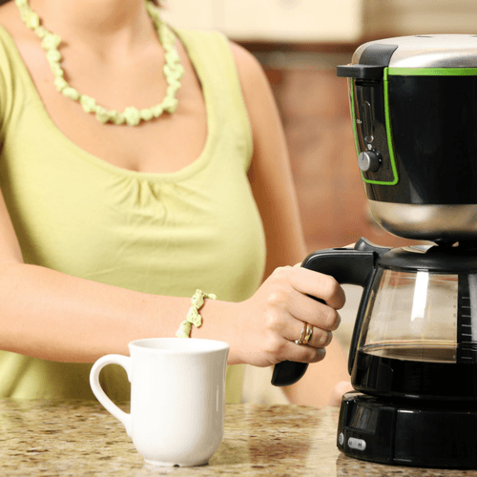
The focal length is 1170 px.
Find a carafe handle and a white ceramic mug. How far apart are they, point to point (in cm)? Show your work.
Carafe handle: at (342, 275), depth ~ 96.9 cm
White ceramic mug: at (172, 398), depth ~ 88.0 cm
Difference across the image ~ 16.4 cm
Depth difference = 96.9 - 88.0 = 8.9 cm
Straight-line distance = sqrt(difference across the image**2 + depth difference**2) = sqrt(16.4**2 + 8.9**2) = 18.7 cm
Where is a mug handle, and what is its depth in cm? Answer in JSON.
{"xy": [103, 395], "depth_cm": 92.8}
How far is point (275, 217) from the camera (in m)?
1.449
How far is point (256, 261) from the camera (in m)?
1.386
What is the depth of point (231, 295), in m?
1.377
